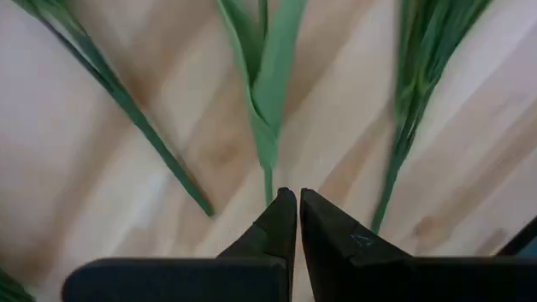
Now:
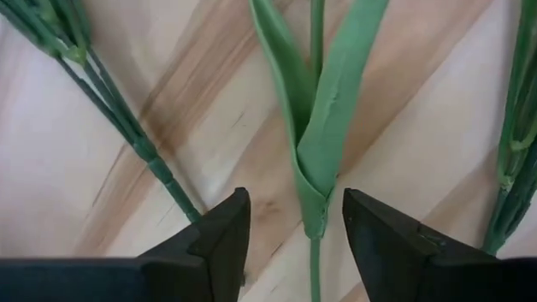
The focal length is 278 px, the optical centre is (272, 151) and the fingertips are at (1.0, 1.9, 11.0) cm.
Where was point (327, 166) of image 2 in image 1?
[274, 106]
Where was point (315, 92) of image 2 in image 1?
[263, 49]
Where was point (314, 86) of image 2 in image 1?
[262, 44]
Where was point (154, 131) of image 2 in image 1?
[131, 87]
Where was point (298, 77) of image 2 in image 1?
[250, 38]
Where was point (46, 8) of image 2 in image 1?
out of view
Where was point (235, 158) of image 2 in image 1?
[201, 109]
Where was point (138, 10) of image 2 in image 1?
out of view
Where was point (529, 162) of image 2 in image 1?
[414, 103]
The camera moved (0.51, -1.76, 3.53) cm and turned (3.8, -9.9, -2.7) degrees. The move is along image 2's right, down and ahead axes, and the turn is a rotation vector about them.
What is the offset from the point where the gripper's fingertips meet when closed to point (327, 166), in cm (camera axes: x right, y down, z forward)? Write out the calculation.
Match in image 1: (274, 106)
Lens distortion: small
With the camera's turn undone = (274, 106) rotated by (-3.8, 9.9, 2.7) degrees = (324, 125)
Shift in y = 125 − 166 = -41 px
Pixels from centre = 125 − 151 = -26 px
Depth = (focal length × move down − pixels from centre × move ahead) / shift = (278 × (-1.76) − (-26) × 3.53) / (-41) = (-489.28 − (-91.78)) / (-41) = -397.5 / (-41) = 9.7 cm
Right of the camera = (x − centre x) × depth / focal length = (327 − 272) × 9.7 / 278 = 1.9 cm
Down from the camera = (y − centre y) × depth / focal length = (166 − 151) × 9.7 / 278 = 0.5 cm
From the fingertips = (right, down, depth) − fingertips = (1.9, 0.5, 9.7) − (1.0, 1.9, 11.0) = (0.9, -1.4, -1.3) cm
Between the fingers? maybe
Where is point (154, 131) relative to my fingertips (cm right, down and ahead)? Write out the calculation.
Match in image 1: (131, 87)
Lens distortion: small
With the camera's turn undone = (131, 87) rotated by (-3.8, 9.9, 2.7) degrees = (191, 105)
Shift in x = 191 − 154 = 37 px
Pixels from centre = 191 − 272 = -81 px
Depth = (focal length × move right − pixels from centre × move ahead) / shift = (278 × 0.51 − (-81) × 3.53) / 37 = (141.78 − (-285.93)) / 37 = 427.71 / 37 = 11.6 cm
Right of the camera = (x − centre x) × depth / focal length = (154 − 272) × 11.6 / 278 = -4.9 cm
Down from the camera = (y − centre y) × depth / focal length = (131 − 151) × 11.6 / 278 = -0.8 cm
From the fingertips = (right, down, depth) − fingertips = (-4.9, -0.8, 11.6) − (1.0, 1.9, 11.0) = (-5.9, -2.7, 0.6) cm
Between the fingers? no
